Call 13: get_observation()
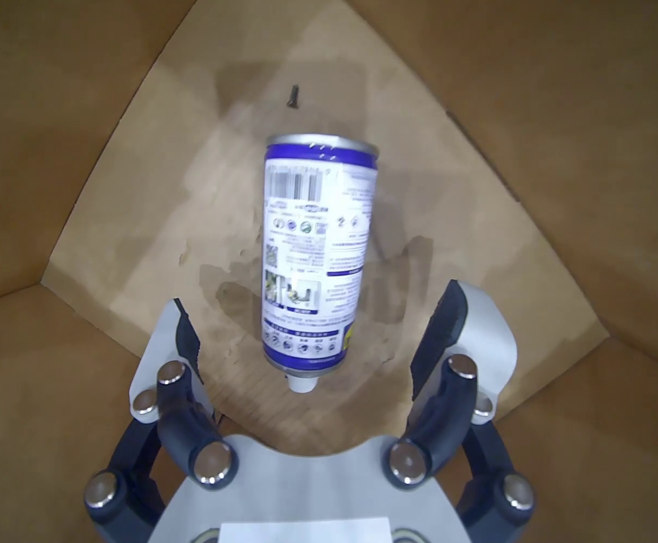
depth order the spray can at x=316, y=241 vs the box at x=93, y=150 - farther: The box.
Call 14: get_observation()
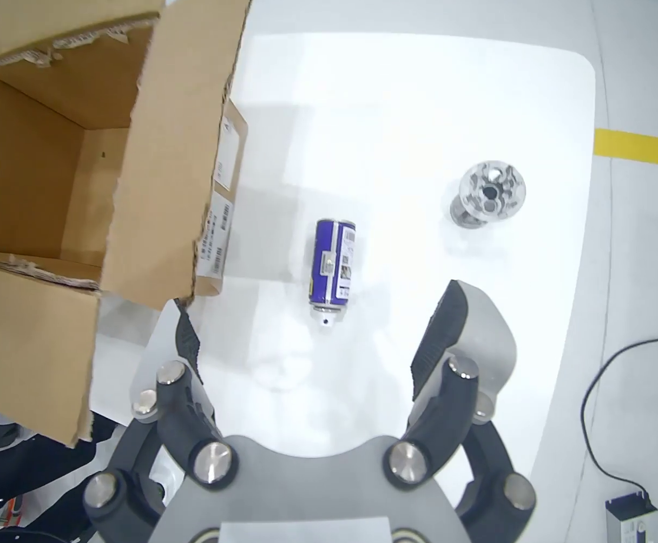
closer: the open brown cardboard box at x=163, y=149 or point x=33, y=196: The open brown cardboard box at x=163, y=149.
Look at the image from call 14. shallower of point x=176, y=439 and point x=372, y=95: Point x=176, y=439.
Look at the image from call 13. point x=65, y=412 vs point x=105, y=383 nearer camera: Point x=65, y=412.
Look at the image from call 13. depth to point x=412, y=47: 10.1 cm.
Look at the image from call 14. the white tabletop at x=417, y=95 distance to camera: 31.1 cm.
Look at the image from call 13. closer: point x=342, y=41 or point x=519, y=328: Point x=342, y=41.
